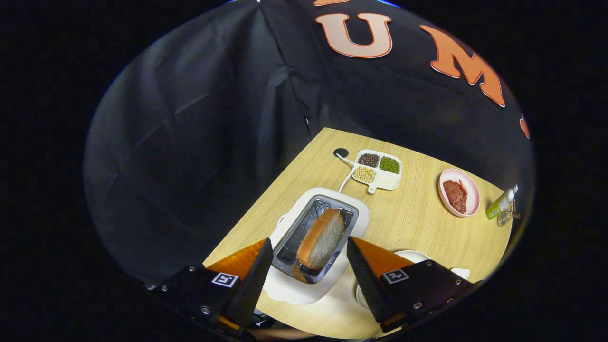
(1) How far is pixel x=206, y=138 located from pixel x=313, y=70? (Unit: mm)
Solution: About 642 millimeters
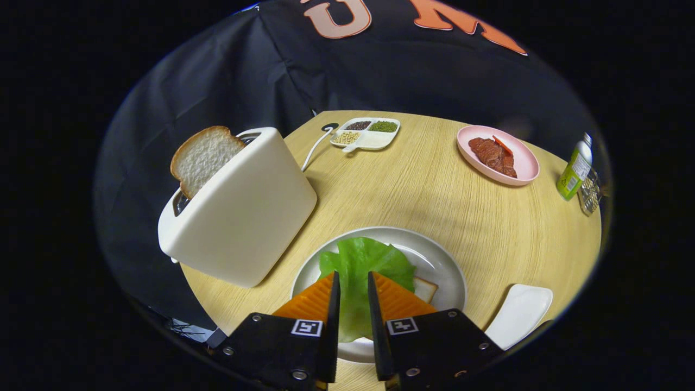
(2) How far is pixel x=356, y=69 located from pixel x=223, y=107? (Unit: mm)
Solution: About 622 millimeters
